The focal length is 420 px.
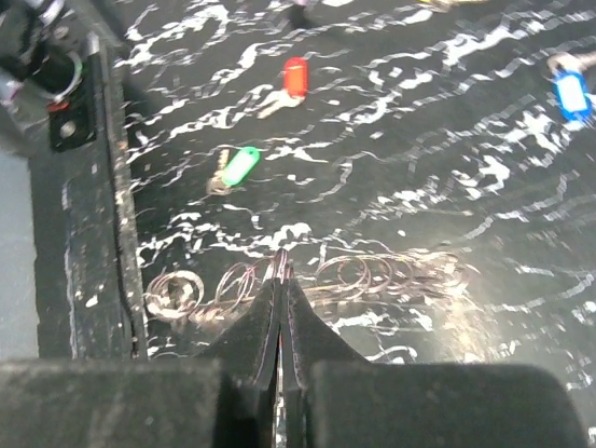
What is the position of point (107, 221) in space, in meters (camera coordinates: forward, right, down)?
(0.502, -0.230, -0.003)

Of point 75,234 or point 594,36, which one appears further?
point 75,234

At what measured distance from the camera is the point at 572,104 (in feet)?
1.248

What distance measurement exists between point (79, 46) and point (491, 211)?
0.555 metres

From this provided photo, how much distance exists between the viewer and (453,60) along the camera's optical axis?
0.422 metres

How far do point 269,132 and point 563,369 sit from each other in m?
0.350

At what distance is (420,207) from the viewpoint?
40.2 cm

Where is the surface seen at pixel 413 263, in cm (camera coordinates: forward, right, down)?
(39.4, 10.7, 3.7)

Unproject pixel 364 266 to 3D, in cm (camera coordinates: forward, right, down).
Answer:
(40.5, 6.4, 4.0)

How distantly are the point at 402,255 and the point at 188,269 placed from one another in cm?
22.6

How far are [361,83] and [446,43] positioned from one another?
9.1 centimetres

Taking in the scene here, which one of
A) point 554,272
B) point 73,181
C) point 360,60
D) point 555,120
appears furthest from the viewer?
point 73,181

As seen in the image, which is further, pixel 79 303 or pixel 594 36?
pixel 79 303

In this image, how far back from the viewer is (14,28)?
1.451ft

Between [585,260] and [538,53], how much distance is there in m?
0.196

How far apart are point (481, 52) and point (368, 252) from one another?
223mm

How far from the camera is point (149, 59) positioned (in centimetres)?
53.2

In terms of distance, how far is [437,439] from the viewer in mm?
29

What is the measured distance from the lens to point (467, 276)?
1.241 feet

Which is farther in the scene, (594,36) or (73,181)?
(73,181)

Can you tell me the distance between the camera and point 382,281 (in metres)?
0.398

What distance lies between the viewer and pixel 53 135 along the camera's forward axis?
0.550 metres

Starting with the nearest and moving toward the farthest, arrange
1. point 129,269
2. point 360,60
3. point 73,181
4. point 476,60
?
1. point 476,60
2. point 360,60
3. point 129,269
4. point 73,181
